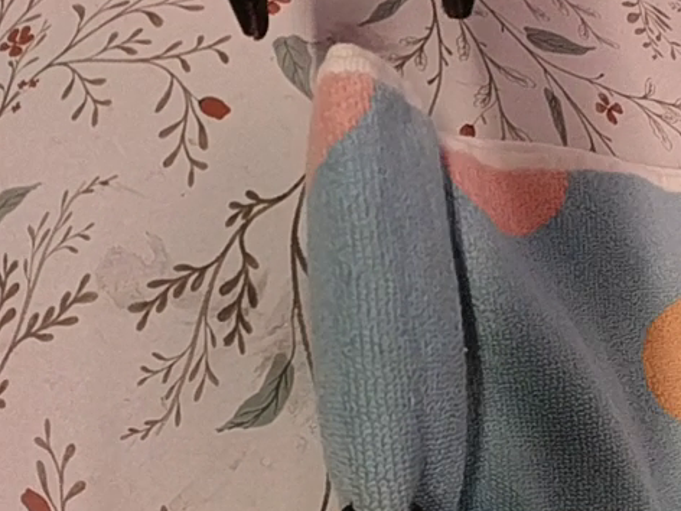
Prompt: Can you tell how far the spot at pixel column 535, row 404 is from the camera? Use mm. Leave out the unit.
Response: 119

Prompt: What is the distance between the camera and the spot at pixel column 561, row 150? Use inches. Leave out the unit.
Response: 6.3

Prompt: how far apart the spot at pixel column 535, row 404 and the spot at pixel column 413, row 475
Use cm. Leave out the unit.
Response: 5.3

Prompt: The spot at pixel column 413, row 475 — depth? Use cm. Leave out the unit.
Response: 8.3

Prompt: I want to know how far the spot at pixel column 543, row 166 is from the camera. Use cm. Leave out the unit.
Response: 15.4

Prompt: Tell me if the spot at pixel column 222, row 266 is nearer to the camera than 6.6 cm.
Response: No

